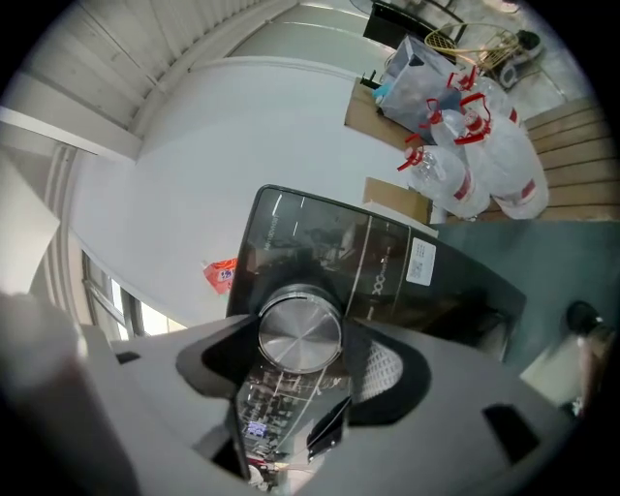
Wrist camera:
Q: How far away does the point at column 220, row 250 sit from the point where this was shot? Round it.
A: 84 cm.
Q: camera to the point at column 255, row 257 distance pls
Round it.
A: 12 cm.
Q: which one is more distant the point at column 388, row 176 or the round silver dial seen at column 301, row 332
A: The point at column 388, row 176.
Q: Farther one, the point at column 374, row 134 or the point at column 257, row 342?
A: The point at column 374, row 134.
